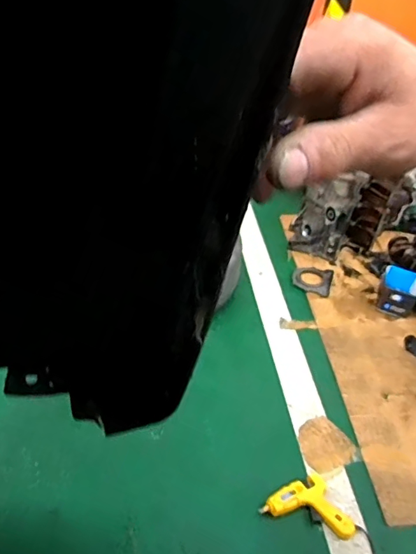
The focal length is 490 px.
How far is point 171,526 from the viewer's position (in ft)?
3.693

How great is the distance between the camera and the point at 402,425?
4.682ft

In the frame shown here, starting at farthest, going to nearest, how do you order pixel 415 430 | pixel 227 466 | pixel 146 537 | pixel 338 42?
pixel 415 430 > pixel 227 466 > pixel 146 537 > pixel 338 42

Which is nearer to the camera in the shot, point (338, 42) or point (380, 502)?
point (338, 42)

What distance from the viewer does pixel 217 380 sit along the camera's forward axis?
4.716 feet

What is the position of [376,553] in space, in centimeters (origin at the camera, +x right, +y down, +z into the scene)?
(39.9, 65.8, 113.0)

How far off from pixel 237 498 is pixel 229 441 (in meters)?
0.151

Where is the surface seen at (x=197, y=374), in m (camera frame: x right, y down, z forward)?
(-0.030, 0.287, 1.412)

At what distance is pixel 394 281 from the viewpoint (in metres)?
1.843

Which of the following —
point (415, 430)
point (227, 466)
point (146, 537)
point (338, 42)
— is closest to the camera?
point (338, 42)

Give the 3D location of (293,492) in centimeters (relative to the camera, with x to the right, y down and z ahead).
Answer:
(21.1, 53.5, 118.3)

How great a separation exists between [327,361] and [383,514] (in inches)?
19.79

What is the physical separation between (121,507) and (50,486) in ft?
0.667

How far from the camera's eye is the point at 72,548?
44.51 inches

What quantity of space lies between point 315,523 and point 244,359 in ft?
1.759

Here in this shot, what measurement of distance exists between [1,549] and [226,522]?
557 mm

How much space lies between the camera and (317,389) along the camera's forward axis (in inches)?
58.97

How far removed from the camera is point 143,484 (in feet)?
3.870

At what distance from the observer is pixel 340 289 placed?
1.921 m

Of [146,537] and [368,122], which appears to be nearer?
[368,122]

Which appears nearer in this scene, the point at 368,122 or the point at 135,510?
the point at 368,122

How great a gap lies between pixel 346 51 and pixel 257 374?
135.2 centimetres

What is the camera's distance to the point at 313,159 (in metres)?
0.223
